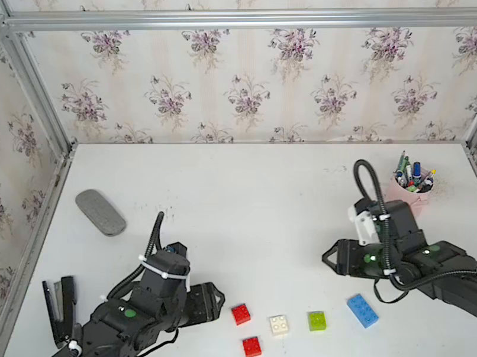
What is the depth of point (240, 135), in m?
1.23
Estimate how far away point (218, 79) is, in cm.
111.3
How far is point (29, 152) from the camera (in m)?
1.09
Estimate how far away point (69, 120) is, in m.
1.19
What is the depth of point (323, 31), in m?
1.03
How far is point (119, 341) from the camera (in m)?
0.55
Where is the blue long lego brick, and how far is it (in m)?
(366, 315), 0.895 m
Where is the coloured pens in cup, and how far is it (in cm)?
(409, 175), 102.6 cm
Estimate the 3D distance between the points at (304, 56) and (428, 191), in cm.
43.9
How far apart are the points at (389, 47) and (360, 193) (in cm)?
45.9
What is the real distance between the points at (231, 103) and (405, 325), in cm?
69.0
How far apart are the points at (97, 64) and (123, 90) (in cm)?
9.2
